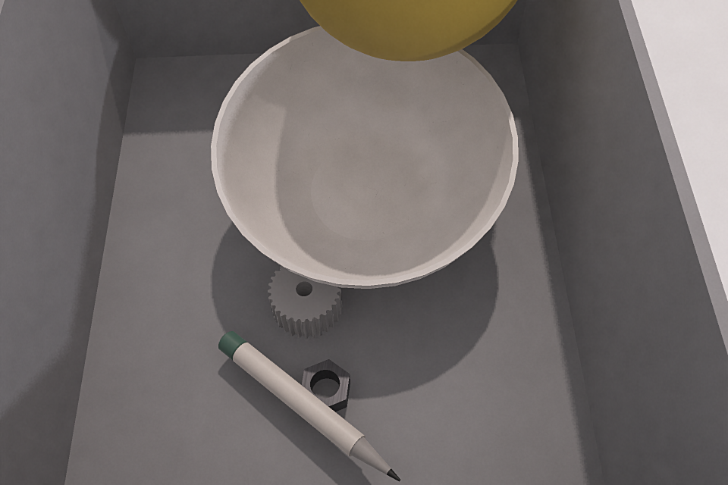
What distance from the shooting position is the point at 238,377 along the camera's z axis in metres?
0.431

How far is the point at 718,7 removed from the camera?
586mm

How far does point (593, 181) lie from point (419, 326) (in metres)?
0.131

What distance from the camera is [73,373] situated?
1.379 feet

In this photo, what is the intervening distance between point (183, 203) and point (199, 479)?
0.182 m

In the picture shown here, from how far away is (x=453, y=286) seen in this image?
45.9 cm

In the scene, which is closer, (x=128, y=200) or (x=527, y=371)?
(x=527, y=371)

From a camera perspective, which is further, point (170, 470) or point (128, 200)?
point (128, 200)

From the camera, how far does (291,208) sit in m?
0.463

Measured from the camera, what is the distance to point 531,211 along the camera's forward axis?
0.486 metres

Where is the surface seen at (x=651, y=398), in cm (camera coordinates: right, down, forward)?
(12.5, 6.8, 32.7)

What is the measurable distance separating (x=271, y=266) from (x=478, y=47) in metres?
0.237

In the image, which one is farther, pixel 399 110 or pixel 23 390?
pixel 399 110

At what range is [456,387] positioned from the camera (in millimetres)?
426

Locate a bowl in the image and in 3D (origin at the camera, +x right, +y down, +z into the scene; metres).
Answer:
[362, 160], at (-0.001, -0.053, 0.481)

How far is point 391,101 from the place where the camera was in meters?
0.482

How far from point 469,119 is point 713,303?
22.3 centimetres

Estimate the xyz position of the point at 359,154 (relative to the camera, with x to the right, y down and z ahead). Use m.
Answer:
(-0.003, -0.057, 0.482)

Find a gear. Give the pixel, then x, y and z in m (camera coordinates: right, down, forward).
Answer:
(303, 304), at (-0.035, 0.035, 0.429)
